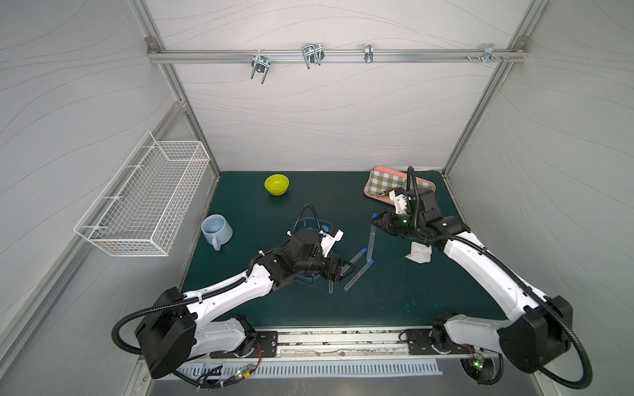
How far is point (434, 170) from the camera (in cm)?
127.3
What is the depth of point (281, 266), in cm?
59.4
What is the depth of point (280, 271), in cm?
58.2
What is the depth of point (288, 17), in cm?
75.7
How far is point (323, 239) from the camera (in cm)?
69.9
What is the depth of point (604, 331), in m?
0.403
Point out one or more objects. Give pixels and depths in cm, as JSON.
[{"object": "metal U-bolt hook", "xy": [260, 63], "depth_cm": 80.8}, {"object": "aluminium top rail", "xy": [153, 56], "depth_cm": 78.8}, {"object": "metal clamp hook", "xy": [312, 53], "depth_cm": 78.4}, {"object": "yellow-green plastic bowl", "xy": [276, 184], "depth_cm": 114.6}, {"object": "aluminium base rail", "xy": [293, 344], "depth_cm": 76.4}, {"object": "small metal ring hook", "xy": [369, 56], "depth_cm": 79.4}]
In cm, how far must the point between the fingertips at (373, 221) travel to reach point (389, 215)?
11.2
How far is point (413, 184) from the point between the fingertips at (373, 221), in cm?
23.3
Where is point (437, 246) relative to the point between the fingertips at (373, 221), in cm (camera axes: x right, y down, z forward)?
10.4, 3.3, -22.8
